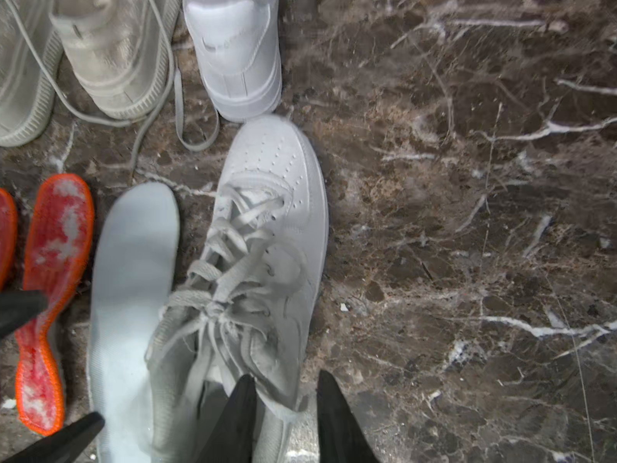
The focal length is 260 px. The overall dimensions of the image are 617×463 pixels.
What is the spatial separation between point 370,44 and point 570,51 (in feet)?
0.616

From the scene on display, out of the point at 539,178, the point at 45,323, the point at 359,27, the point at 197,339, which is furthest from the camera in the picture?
the point at 359,27

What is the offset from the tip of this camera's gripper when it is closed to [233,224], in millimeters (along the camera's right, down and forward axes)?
(-47, -57, 96)

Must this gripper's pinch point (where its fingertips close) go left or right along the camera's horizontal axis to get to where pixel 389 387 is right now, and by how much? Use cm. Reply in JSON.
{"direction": "right", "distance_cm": 7.6}

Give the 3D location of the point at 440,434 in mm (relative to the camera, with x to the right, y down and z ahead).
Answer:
(104, 153, 217)

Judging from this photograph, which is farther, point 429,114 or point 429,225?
point 429,114

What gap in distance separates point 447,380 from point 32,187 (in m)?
0.454

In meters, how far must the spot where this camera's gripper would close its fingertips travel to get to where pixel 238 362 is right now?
0.042

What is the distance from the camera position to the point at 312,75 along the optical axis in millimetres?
283

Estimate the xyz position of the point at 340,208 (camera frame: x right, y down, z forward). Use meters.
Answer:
(0.029, -0.020, 0.254)

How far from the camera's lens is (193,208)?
10.06 inches

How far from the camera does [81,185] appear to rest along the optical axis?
251 millimetres

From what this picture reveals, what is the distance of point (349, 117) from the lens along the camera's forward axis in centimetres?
27.3

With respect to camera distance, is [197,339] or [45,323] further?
[45,323]

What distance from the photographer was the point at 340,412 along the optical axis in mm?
74

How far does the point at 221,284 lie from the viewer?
0.130m

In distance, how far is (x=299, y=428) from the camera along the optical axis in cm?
21.7

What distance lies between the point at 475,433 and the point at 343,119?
0.280m

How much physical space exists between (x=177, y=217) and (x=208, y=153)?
0.239 feet

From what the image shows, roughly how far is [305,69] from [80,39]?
20.5 cm

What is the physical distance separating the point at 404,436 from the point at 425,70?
31.8 centimetres

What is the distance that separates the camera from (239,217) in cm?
19.1

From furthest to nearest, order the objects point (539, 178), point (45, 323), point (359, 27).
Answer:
point (359, 27), point (539, 178), point (45, 323)

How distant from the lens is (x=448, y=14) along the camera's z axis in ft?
0.966

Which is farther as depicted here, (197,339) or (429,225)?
(429,225)

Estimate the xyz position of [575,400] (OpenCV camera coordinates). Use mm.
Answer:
(207, 123, 224)

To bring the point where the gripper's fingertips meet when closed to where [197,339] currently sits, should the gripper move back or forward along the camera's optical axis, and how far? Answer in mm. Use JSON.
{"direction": "forward", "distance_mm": 42}
